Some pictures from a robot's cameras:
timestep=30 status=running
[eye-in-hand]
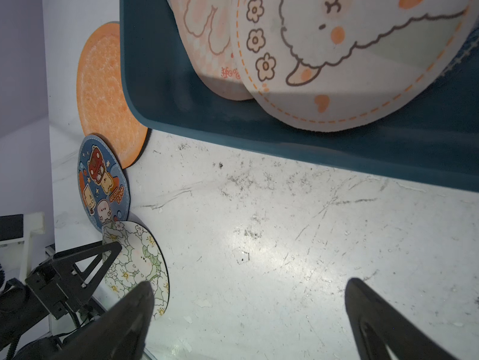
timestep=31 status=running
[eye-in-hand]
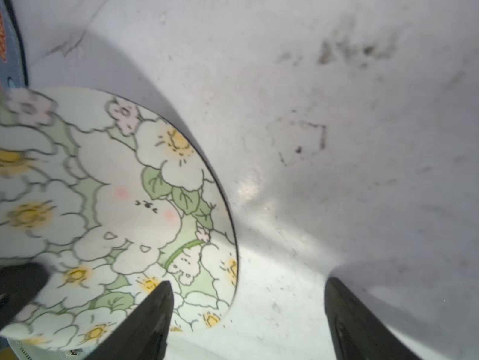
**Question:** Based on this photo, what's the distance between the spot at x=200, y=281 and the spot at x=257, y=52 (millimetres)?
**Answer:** 127 millimetres

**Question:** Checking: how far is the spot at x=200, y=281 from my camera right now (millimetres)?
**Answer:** 135 millimetres

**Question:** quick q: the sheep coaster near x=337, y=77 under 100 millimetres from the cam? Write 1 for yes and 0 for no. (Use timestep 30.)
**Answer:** 0

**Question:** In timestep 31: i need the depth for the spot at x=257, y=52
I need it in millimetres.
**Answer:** 81 millimetres

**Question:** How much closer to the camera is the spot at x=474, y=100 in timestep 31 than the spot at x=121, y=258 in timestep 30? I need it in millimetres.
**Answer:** 344 millimetres

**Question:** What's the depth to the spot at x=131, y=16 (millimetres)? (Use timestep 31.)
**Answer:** 106 millimetres

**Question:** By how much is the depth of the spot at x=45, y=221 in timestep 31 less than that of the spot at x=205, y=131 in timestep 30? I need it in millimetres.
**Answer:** 56 millimetres

